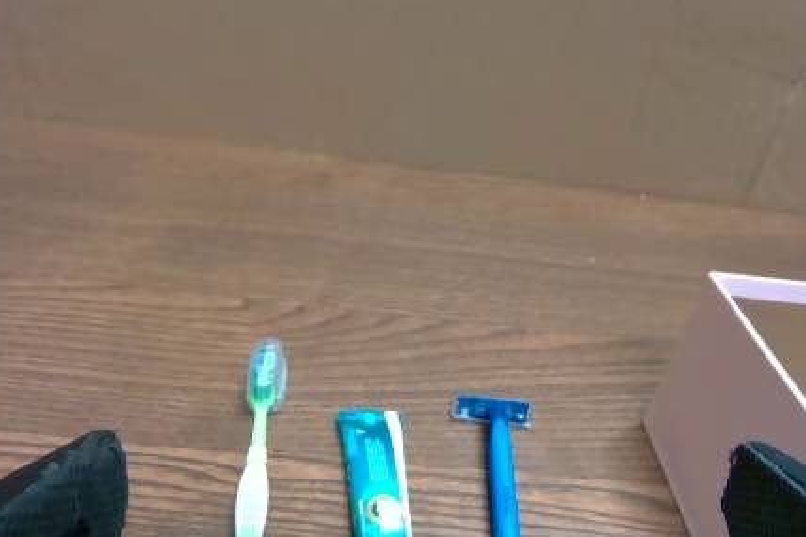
<question>You're trying to reach the toothpaste tube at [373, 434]. Move left or right?</question>
<answer>Left, I think.</answer>
<question>I want to know how far the toothpaste tube is from the camera.</question>
<answer>Its depth is about 11.8 inches.</answer>
